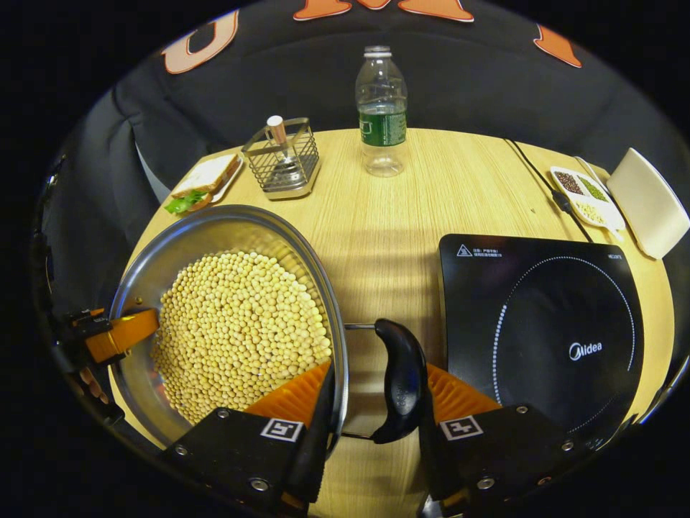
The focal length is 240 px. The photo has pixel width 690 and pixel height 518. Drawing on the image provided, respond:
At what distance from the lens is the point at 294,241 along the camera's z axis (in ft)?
0.510

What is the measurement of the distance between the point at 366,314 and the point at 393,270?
62 millimetres

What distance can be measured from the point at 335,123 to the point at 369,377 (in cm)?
61.5

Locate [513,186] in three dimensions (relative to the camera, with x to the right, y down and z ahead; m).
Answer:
(0.283, -0.145, 0.296)

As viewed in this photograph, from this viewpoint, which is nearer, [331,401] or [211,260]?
[331,401]

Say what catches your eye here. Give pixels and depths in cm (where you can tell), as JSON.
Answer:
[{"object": "white square plate", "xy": [648, 201]}, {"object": "induction cooktop", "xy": [540, 324]}, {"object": "wooden table", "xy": [397, 216], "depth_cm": 28.8}, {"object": "pot", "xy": [152, 270]}]

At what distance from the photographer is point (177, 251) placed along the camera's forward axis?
20.6 centimetres

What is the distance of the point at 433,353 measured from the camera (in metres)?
0.185

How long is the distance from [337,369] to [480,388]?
0.120 metres

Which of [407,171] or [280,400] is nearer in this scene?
[280,400]

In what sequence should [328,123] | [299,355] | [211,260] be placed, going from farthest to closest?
[328,123] → [211,260] → [299,355]

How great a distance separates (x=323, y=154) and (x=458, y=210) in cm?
28.5

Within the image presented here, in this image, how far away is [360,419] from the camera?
162 mm

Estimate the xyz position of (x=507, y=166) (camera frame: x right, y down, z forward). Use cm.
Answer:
(30.9, -20.9, 32.8)

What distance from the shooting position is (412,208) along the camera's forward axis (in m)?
0.293

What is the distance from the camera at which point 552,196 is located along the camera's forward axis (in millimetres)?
268

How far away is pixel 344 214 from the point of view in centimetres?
30.5

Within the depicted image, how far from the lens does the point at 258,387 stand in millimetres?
150
